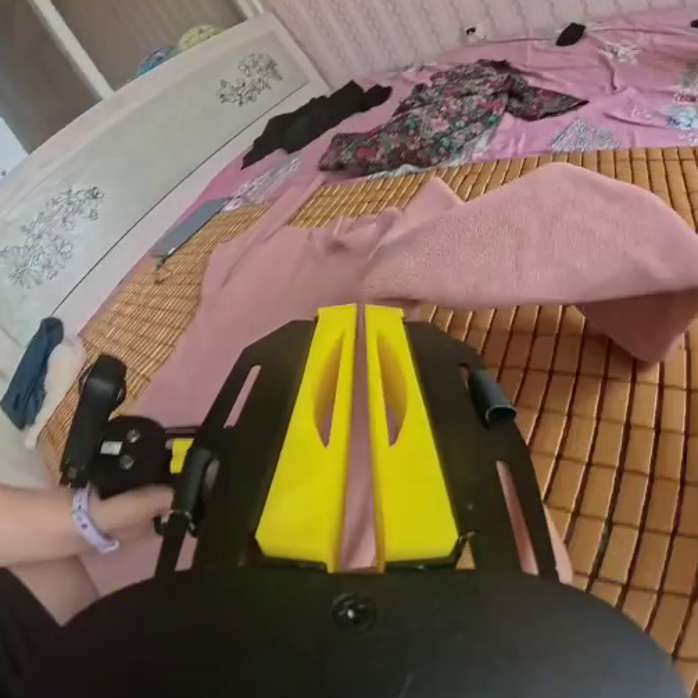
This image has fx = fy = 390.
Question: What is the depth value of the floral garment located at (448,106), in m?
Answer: 0.702 m

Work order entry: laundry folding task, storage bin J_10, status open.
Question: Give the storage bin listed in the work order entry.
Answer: J_10

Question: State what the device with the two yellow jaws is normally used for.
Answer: It is used for gripping and picking up objects.

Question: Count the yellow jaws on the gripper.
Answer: Two yellow jaws

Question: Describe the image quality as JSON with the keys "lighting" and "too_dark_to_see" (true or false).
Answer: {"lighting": "indoor, moderate", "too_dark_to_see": false}

